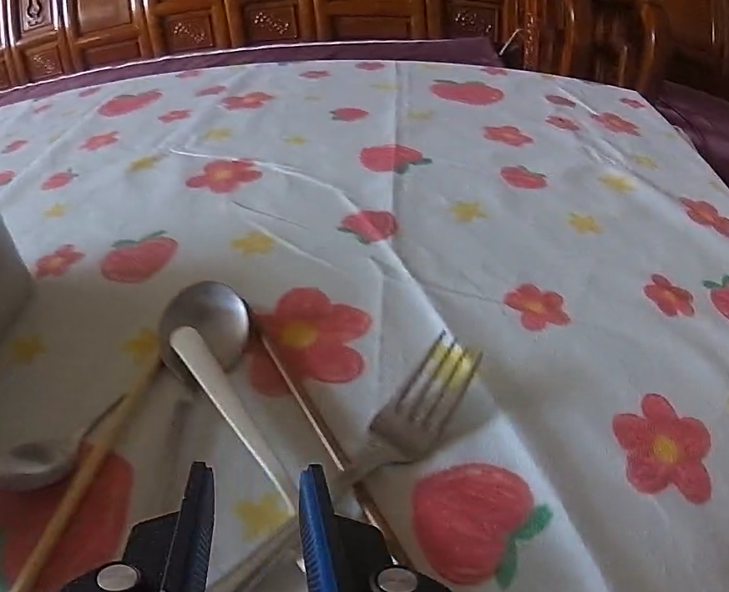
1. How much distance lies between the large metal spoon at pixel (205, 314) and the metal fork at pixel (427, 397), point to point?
About 10.7 cm.
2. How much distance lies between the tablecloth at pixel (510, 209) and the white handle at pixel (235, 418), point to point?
About 22.5 cm.
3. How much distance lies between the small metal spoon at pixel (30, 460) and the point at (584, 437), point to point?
About 23.8 cm.
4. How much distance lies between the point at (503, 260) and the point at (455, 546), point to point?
About 16.9 cm.
